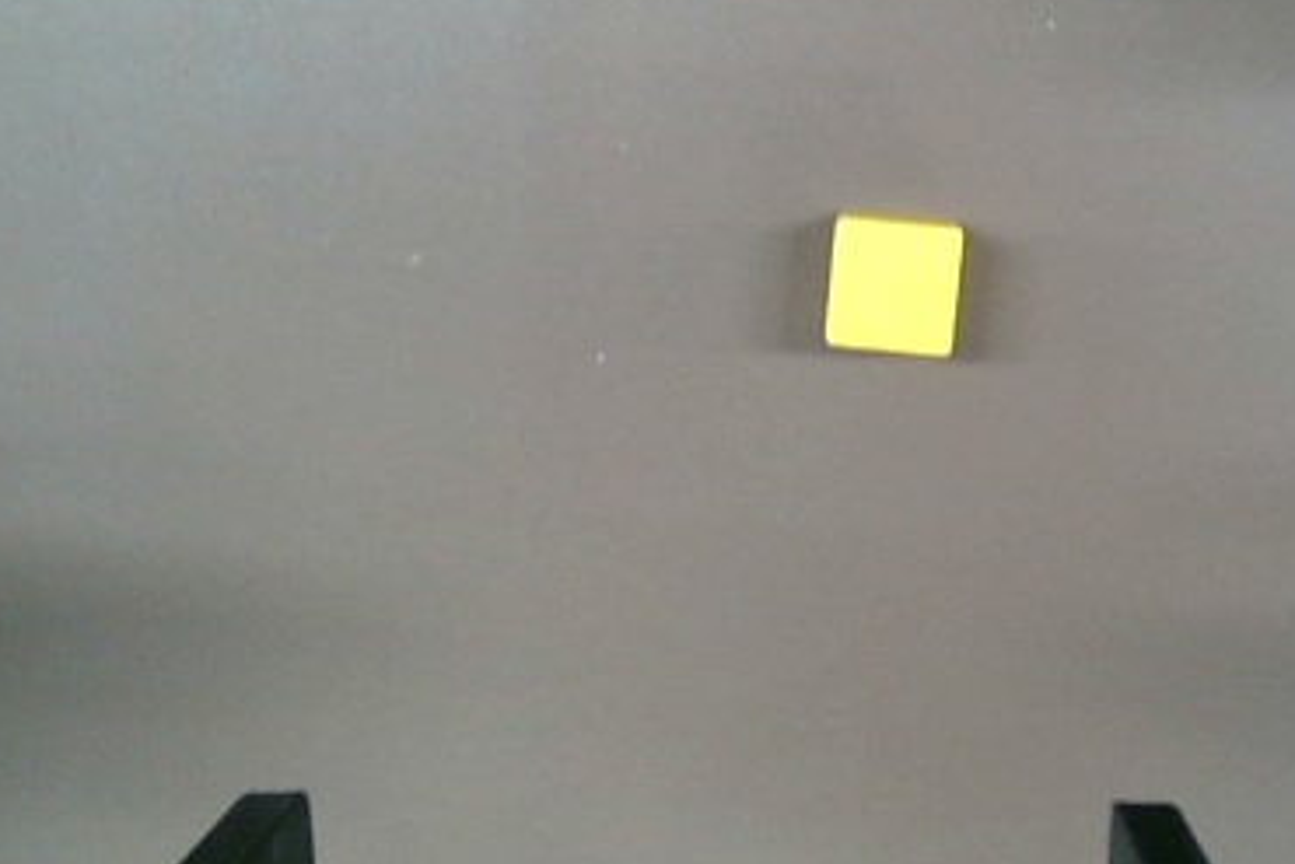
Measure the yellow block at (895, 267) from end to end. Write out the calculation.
True size ≈ 5.1 cm
Edge pixels: (888, 350), (900, 218)
Apparent size = √((900 - 888)² + (350 - 218)²) = 133 px
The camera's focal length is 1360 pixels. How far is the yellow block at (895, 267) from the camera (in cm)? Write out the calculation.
Distance from the camera = focal length · true size / apparent size = 1360 · 5.1 / 133 = 52.2 cm
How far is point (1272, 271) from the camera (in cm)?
56.2
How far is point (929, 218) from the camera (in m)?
0.564
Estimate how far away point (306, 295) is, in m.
0.585
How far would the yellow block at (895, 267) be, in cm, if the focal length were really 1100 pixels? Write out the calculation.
Distance from the camera = focal length · true size / apparent size = 1100 · 5.1 / 133 = 42.2 cm
